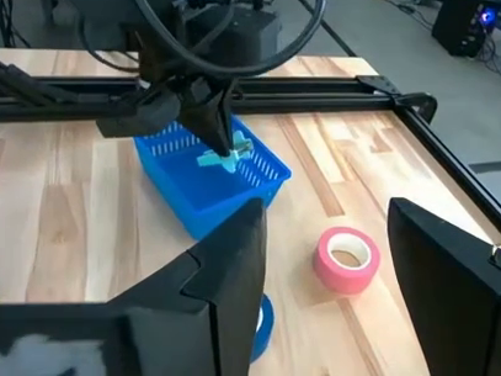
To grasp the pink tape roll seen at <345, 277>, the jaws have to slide right.
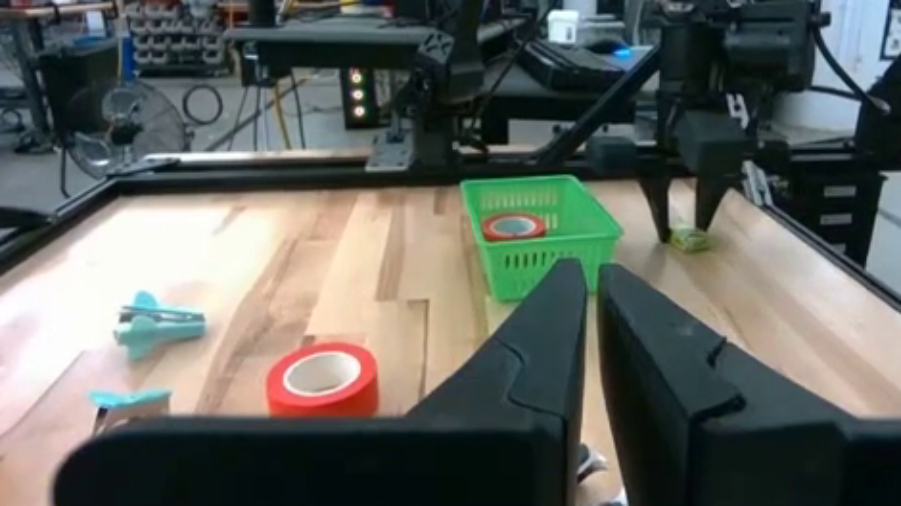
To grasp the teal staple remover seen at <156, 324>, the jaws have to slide left.
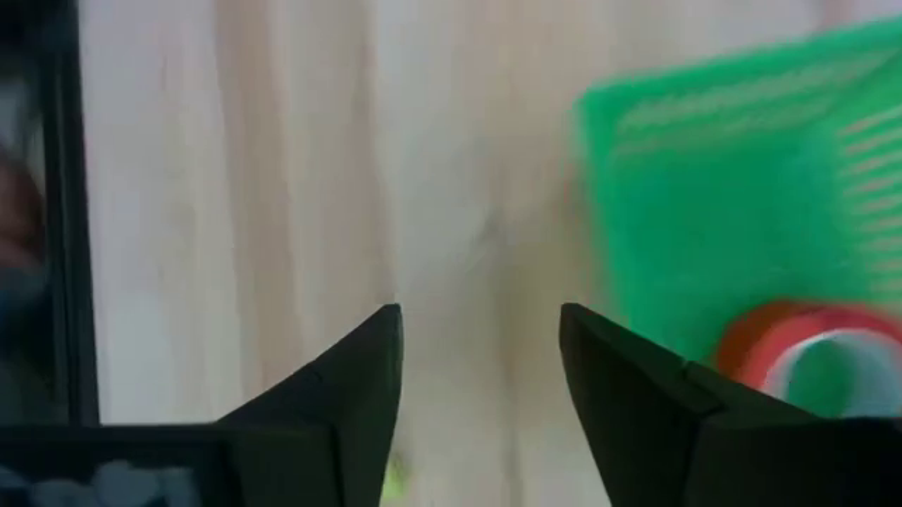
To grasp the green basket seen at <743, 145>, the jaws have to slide right.
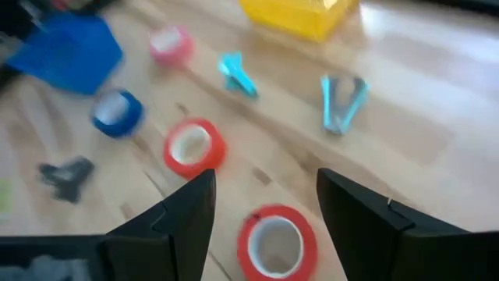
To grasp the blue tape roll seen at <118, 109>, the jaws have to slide left.
